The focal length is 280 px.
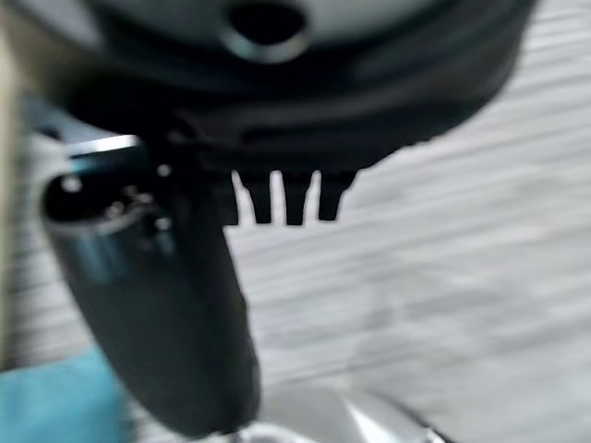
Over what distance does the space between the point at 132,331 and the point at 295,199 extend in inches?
2.66

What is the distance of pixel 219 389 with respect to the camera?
0.09 metres

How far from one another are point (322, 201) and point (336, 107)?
5.6cm

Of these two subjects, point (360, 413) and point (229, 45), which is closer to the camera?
point (229, 45)

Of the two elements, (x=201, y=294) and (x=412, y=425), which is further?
(x=412, y=425)

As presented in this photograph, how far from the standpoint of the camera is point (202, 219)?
7.3cm

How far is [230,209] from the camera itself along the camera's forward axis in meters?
0.10

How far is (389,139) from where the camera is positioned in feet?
0.21

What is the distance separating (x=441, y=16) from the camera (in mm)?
45

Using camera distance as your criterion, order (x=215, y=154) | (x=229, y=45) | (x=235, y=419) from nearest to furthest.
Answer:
(x=229, y=45)
(x=215, y=154)
(x=235, y=419)

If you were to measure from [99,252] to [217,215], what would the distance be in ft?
0.09

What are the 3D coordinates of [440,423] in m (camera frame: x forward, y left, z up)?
(0.496, -0.261, -0.344)

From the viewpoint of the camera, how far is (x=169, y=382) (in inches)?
3.15

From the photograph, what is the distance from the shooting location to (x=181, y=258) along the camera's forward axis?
6.7 centimetres

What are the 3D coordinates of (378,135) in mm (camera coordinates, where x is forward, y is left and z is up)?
(63, -19, 22)

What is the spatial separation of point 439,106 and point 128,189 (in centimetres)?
7.1

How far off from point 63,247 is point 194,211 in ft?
0.09

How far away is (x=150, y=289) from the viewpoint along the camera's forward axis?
0.07 m

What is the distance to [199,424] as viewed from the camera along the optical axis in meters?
0.09

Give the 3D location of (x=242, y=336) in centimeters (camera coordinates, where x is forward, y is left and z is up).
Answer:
(9.0, 1.7, -3.4)

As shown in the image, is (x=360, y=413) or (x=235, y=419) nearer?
(x=235, y=419)

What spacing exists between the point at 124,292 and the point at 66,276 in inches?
0.60

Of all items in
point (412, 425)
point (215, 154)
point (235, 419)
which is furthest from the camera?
point (412, 425)
